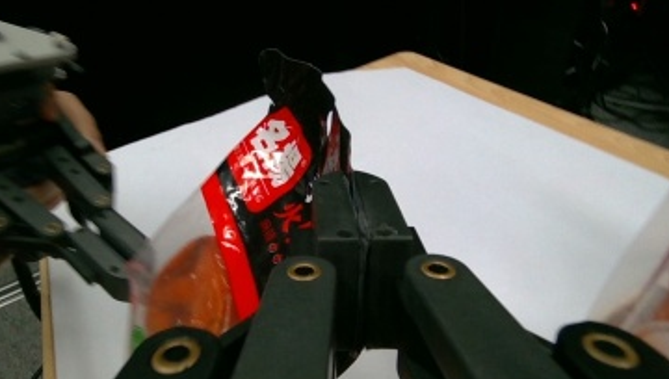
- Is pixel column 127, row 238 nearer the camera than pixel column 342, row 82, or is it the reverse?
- In the depth comparison of pixel column 127, row 238 and pixel column 342, row 82, the closer one is pixel column 127, row 238.
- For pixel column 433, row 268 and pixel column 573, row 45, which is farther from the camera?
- Seen from the camera, of pixel column 433, row 268 and pixel column 573, row 45 the further one is pixel column 573, row 45.
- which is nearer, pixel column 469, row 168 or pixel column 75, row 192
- For pixel column 469, row 168 versus pixel column 75, row 192, closer to the camera is pixel column 75, row 192.
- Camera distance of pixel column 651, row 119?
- Along the camera's viewing axis, pixel column 651, row 119 is 63.6 in out.
